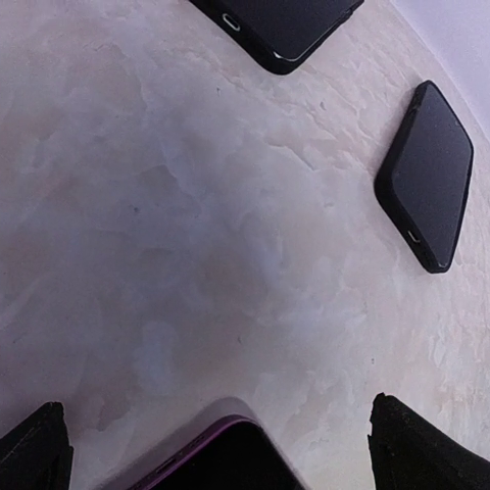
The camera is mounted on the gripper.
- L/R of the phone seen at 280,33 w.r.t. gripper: right
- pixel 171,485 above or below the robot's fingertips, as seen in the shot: below
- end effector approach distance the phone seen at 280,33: 12 cm
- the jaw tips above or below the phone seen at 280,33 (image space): below
